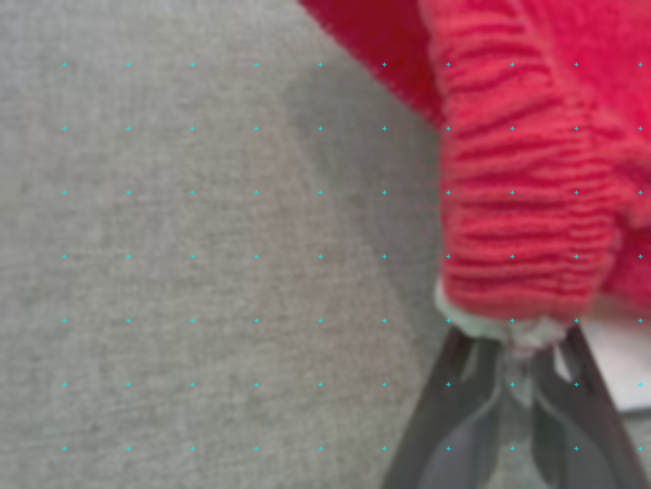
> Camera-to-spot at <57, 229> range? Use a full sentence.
The spot at <57, 229> appears at a camera distance of 12.9 centimeters.
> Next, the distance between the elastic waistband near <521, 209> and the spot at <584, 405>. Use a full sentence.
The distance from the elastic waistband near <521, 209> to the spot at <584, 405> is 2.8 centimeters.
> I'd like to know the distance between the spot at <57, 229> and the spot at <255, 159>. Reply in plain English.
Straight-line distance, the spot at <57, 229> to the spot at <255, 159>: 4.0 centimeters.
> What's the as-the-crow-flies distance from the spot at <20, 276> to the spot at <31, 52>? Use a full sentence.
The distance of the spot at <20, 276> from the spot at <31, 52> is about 6.6 centimeters.
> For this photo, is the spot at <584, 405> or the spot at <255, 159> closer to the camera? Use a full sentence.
Comparing how far the spot at <584, 405> and the spot at <255, 159> are from the camera, the nearer is the spot at <584, 405>.
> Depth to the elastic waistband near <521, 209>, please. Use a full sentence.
The depth of the elastic waistband near <521, 209> is 7.9 centimeters.
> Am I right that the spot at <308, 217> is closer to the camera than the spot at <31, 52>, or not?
Yes.
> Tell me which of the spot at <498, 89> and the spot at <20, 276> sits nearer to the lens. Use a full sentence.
Comparing how far the spot at <498, 89> and the spot at <20, 276> are from the camera, the nearer is the spot at <498, 89>.
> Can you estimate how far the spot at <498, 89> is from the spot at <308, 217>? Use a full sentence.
The spot at <308, 217> and the spot at <498, 89> are 6.0 centimeters apart.
